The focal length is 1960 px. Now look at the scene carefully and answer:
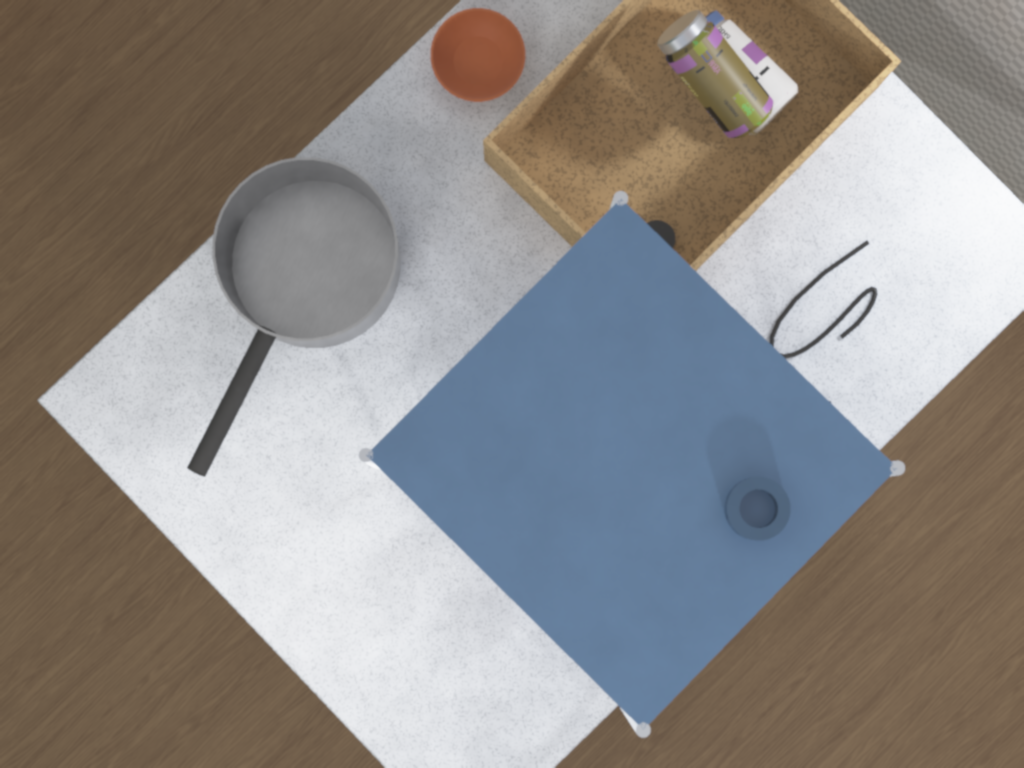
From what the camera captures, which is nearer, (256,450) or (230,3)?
(256,450)

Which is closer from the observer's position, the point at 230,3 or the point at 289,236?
the point at 289,236

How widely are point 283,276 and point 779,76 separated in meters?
0.598

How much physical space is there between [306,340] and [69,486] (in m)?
1.154

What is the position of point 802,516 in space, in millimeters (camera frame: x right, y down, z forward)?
(244, 111, 1643)

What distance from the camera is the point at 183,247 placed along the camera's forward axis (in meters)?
3.154

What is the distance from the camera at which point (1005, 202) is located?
223.0 cm

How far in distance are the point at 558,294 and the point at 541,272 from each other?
56.8 centimetres

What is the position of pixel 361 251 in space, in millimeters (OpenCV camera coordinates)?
(-170, -150, 2219)

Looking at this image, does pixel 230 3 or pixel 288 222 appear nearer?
pixel 288 222

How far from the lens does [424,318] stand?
7.275 feet

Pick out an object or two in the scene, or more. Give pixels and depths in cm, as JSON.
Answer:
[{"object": "bowl", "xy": [477, 54], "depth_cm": 223.6}, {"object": "pot", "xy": [299, 268], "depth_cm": 221.7}]

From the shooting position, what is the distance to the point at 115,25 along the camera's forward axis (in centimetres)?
318.0

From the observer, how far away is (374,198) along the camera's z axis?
2.164m

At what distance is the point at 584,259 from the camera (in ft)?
5.440

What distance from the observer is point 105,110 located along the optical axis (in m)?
3.170

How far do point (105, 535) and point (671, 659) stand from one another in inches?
66.09

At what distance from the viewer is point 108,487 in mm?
3126
